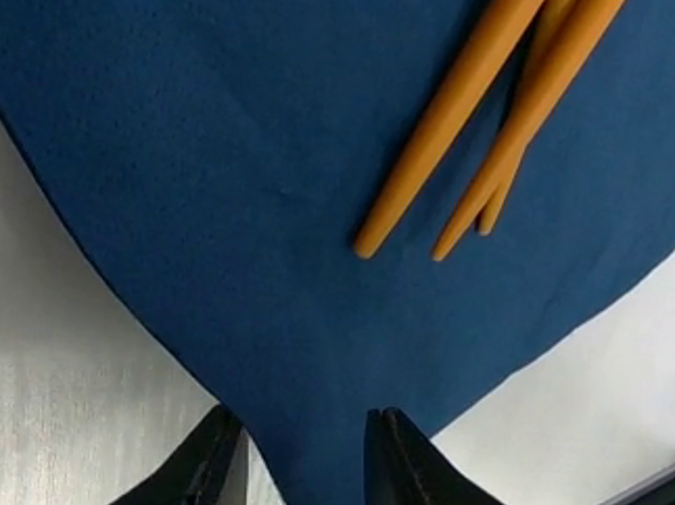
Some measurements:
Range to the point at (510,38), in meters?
0.152 meters
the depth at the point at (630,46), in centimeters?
19.3 centimeters
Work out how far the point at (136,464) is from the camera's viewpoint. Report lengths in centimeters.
15.5 centimeters
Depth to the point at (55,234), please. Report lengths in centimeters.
12.1 centimeters
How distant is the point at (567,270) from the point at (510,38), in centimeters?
9.4 centimeters
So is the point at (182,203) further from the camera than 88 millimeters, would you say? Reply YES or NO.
YES
